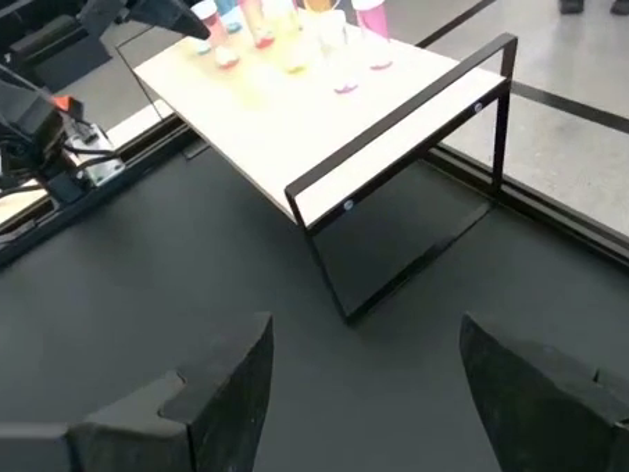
By my estimate, the pink bottle seen at (378, 40) is 38.1 centimeters from the camera.
Relative to my fingers, the pink bottle seen at (378, 40) is on my right.
